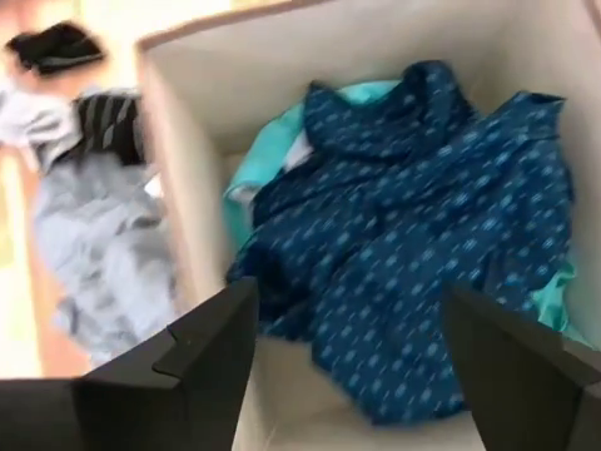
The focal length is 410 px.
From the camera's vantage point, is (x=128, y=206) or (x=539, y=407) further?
(x=128, y=206)

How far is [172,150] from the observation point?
25.8 cm

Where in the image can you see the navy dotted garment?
(412, 238)

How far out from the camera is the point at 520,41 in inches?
11.71

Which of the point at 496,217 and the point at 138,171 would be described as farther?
the point at 138,171

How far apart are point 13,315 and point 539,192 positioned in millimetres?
522

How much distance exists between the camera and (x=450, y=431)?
24.1 cm

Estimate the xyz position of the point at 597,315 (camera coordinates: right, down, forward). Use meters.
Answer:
(0.207, 0.062, 0.273)

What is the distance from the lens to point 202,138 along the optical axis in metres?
0.344

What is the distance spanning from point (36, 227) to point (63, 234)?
1.94 inches

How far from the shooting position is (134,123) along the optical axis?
41.9 centimetres

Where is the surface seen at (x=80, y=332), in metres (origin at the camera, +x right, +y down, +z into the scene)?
(-0.215, 0.105, 0.401)

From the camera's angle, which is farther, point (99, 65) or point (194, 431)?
point (99, 65)

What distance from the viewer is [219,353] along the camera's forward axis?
74mm

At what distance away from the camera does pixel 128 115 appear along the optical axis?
0.423 meters

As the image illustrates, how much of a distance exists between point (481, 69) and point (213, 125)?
238mm

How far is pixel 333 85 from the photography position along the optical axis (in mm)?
337

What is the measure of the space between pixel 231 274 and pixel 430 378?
0.146m
